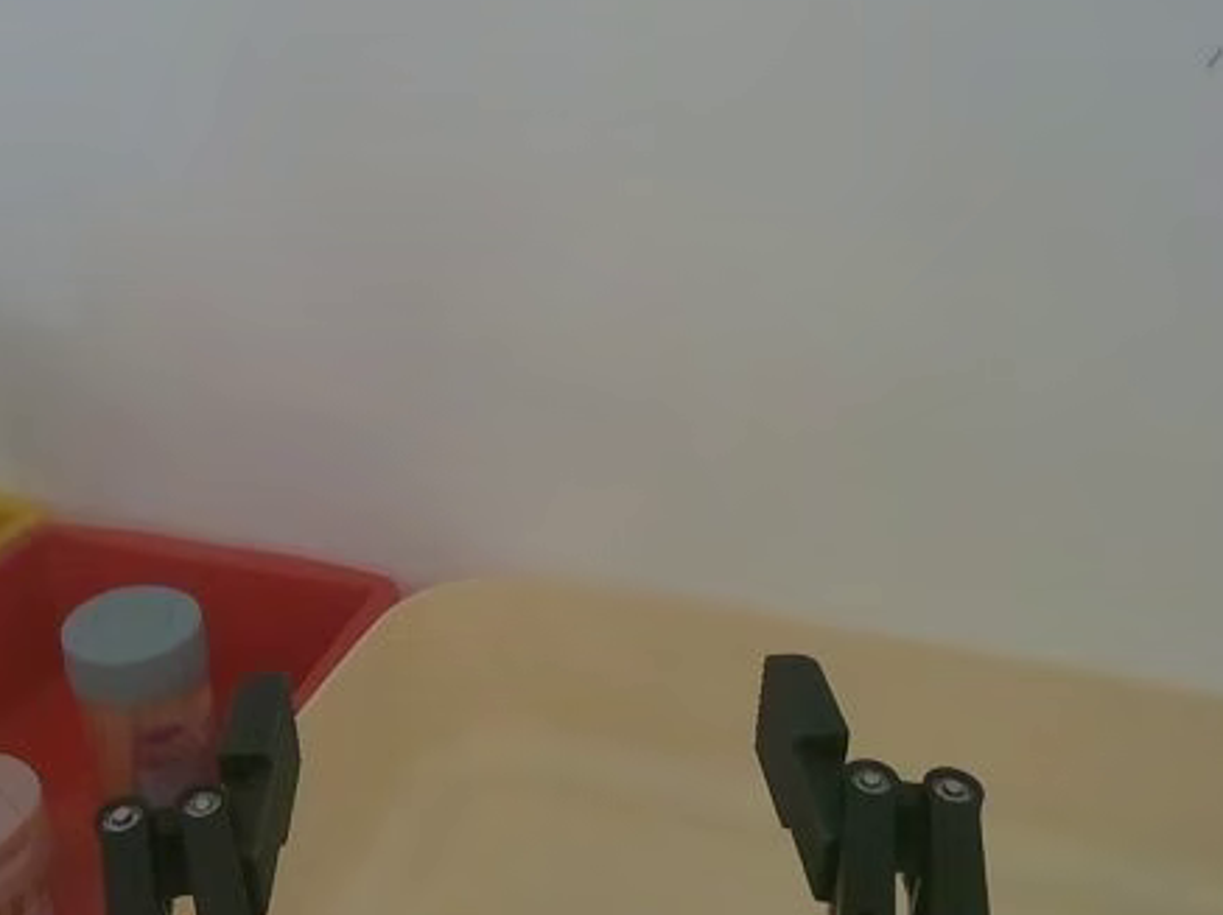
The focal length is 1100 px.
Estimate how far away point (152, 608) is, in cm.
39.7
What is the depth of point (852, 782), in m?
0.150
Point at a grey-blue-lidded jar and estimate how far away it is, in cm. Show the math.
Position in the image: (132, 644)
Opposite edges: (83, 702), (208, 688)
Size in pixels = √((208 - 83)² + (702 - 688)²) = 126 px
Physical size ≈ 4.3 cm
Distance = focal length · physical size / size in pixels = 1100 · 4.3 / 126 = 37.5 cm
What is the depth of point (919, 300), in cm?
35.7
